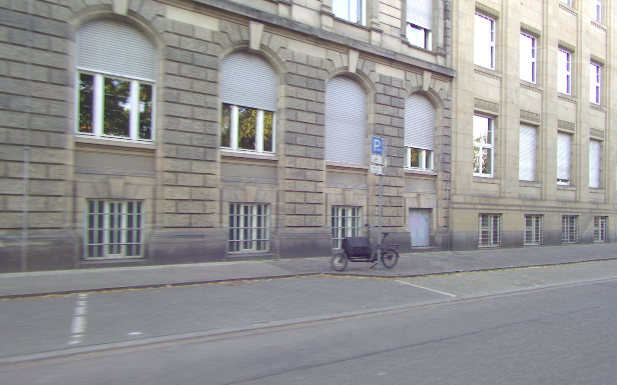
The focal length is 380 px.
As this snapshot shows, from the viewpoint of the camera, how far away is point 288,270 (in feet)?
29.6

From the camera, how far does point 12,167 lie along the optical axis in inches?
317

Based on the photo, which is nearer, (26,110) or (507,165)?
(26,110)

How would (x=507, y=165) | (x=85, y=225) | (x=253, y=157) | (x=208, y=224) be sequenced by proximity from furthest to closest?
(x=507, y=165), (x=253, y=157), (x=208, y=224), (x=85, y=225)

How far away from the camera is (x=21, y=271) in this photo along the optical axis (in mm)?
7920

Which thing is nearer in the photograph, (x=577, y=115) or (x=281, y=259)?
(x=281, y=259)

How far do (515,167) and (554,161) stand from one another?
3.66 meters

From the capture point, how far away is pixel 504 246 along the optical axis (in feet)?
54.0

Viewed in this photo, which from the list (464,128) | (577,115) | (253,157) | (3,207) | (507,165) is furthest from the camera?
(577,115)

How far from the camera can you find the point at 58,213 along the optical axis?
8.44 metres

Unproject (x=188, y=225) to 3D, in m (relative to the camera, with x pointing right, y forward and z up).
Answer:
(-3.18, 9.97, -0.83)

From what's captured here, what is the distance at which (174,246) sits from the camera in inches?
379

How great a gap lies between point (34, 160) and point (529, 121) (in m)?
19.8

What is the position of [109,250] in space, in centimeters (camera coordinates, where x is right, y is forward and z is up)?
(-500, 940, -139)

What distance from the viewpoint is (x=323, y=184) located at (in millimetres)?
12393

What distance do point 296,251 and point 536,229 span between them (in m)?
13.4

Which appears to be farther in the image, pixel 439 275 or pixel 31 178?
pixel 439 275

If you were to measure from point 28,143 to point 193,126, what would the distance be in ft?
11.9

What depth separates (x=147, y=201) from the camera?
9.57 meters

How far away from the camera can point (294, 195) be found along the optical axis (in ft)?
38.1

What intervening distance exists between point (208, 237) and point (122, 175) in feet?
8.46

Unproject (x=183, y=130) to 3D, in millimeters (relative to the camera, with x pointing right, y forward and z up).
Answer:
(-3304, 10019, 1558)

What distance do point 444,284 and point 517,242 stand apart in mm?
10999
